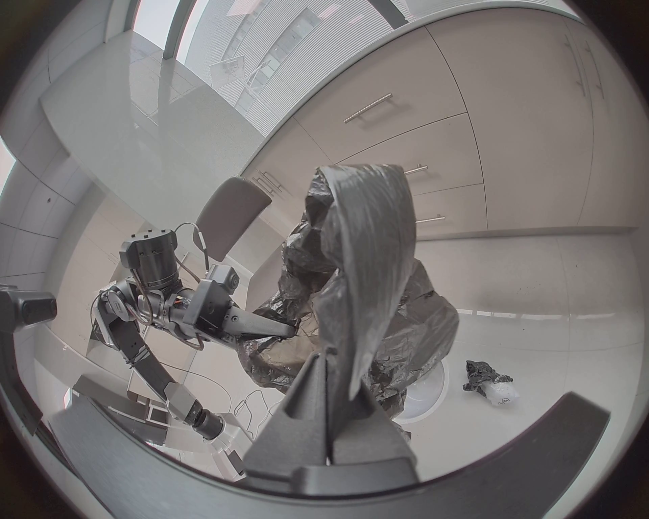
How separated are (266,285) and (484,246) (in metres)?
0.92

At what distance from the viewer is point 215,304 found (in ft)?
0.50

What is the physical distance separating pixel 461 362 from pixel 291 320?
63.2 cm

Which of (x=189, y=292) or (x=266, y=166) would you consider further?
(x=266, y=166)

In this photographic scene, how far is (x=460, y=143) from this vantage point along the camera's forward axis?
0.33 metres

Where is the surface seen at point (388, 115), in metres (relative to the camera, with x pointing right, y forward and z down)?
(0.166, 0.360, -0.376)

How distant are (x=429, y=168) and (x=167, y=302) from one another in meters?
0.66

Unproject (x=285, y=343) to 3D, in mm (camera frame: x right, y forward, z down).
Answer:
(-39, 160, 82)

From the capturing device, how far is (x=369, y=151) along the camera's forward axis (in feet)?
1.59

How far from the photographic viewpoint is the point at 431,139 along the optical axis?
14.34 inches

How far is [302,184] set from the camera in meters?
0.75

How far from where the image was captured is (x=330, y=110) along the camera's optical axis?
15.98 inches

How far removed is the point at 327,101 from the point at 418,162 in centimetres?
31.7

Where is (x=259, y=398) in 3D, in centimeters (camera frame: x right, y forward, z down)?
(-41.8, 89.7, 88.7)

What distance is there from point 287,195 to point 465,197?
2.540 ft

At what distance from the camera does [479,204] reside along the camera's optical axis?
0.44 metres

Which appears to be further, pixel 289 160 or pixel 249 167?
pixel 249 167

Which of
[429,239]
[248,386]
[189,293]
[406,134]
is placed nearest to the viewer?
[189,293]

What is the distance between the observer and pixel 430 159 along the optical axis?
41.6 cm

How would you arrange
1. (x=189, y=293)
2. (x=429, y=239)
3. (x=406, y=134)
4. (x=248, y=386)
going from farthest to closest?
(x=248, y=386), (x=429, y=239), (x=406, y=134), (x=189, y=293)

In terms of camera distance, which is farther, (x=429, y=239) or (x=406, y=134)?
(x=429, y=239)

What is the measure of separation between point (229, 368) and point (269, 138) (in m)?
1.72

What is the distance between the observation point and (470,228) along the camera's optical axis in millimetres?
544
